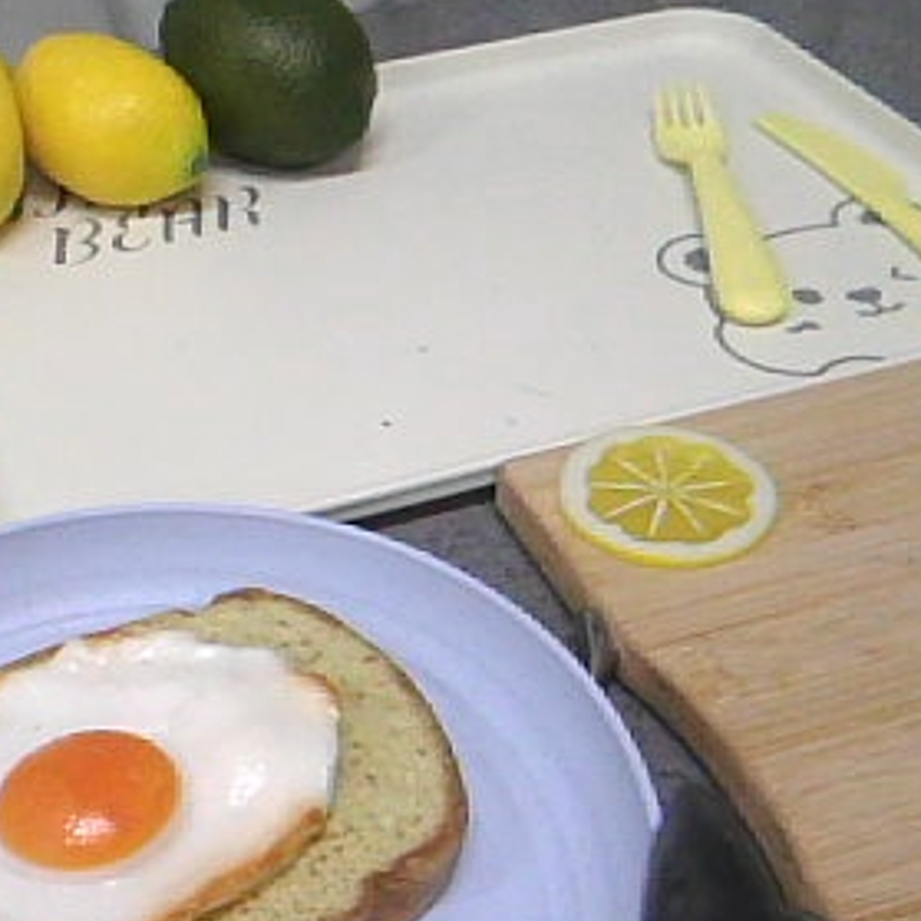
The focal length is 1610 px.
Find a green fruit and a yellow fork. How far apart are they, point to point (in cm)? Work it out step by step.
Green fruit: at (269, 47), depth ≈ 58.1 cm
Yellow fork: at (688, 130), depth ≈ 61.8 cm
Difference across the image ≈ 16.0 cm
Depth difference = 61.8 − 58.1 = 3.7 cm
Total distance = √(difference across the image² + depth difference²) = √(16.0² + 3.7²) = 16.4 cm
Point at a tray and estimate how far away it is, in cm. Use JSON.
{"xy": [335, 338], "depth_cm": 53.4}
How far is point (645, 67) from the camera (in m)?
0.674
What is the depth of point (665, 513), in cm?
43.1
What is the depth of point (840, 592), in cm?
41.1
